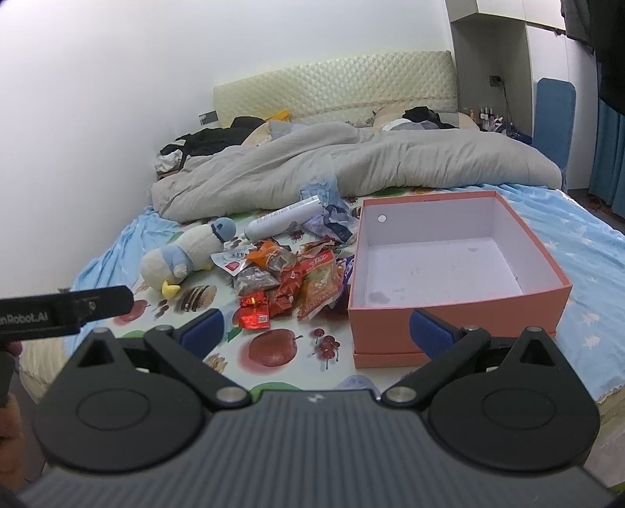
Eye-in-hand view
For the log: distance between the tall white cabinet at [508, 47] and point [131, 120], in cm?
approximately 271.0 cm
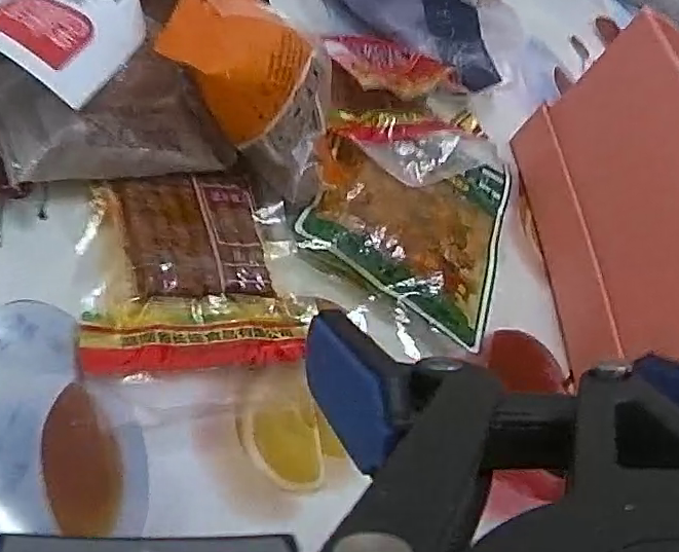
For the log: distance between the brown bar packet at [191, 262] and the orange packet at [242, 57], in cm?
approximately 7.6 cm
